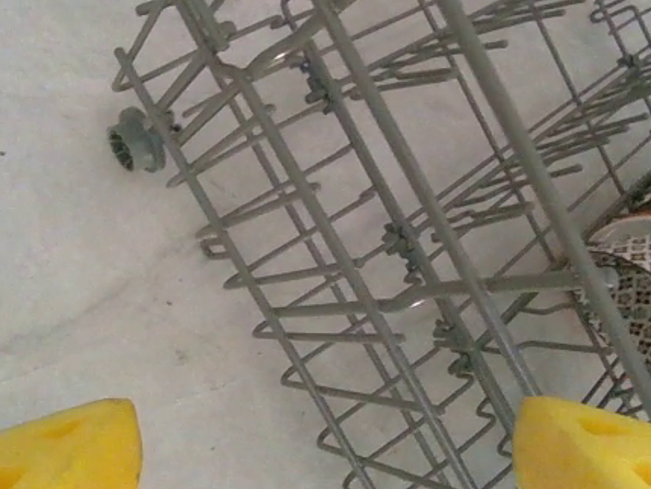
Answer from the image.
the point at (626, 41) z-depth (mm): 562
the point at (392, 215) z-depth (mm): 386
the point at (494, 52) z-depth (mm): 485
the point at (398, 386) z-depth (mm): 389
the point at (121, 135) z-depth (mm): 293
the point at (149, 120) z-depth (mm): 281
